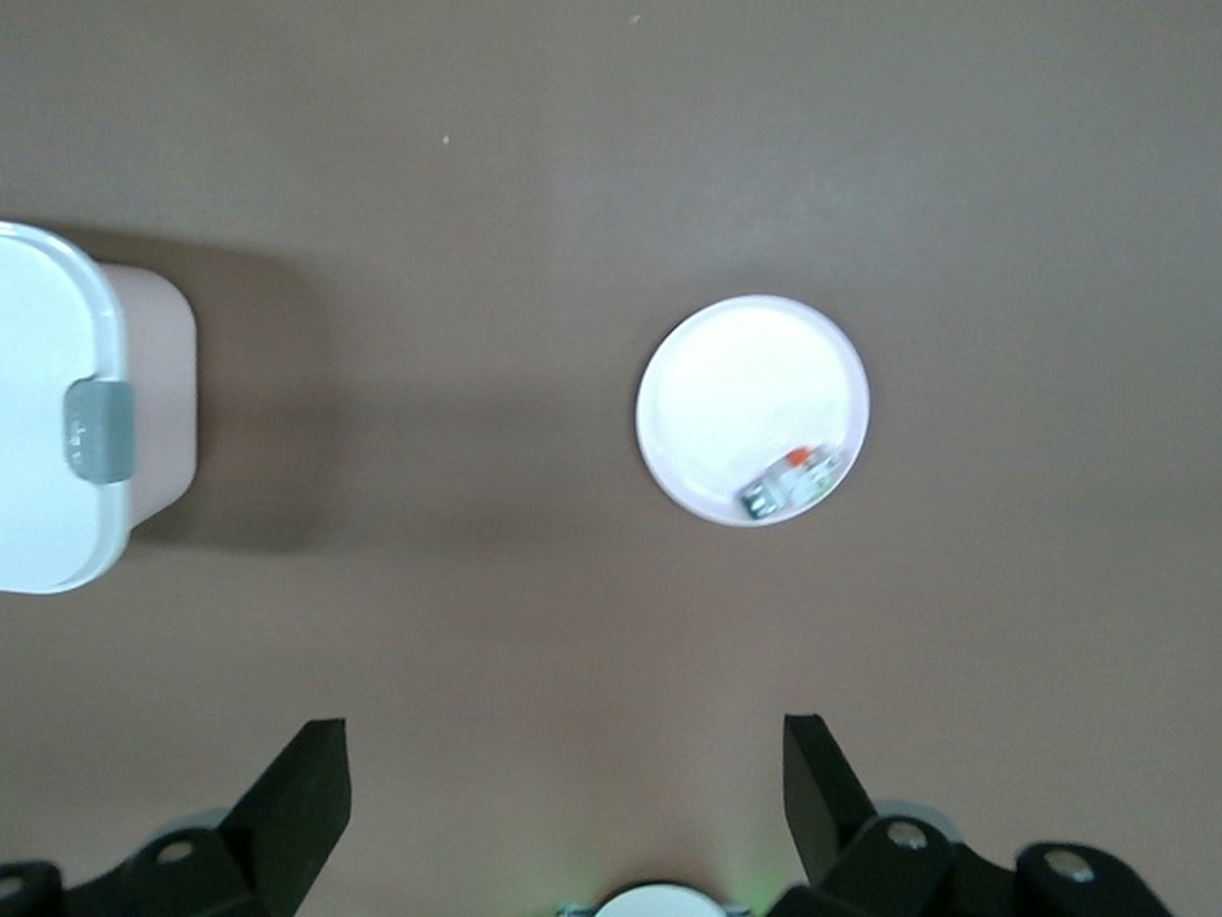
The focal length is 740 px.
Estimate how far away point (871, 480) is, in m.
0.618
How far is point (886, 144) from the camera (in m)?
0.561
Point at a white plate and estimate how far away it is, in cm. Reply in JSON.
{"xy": [757, 381], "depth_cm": 59.8}
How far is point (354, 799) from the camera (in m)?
0.694
